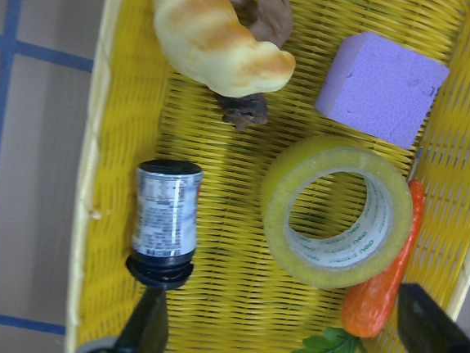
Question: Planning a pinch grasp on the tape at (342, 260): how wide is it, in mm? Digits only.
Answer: 115

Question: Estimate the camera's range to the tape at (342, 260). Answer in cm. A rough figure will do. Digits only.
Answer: 30

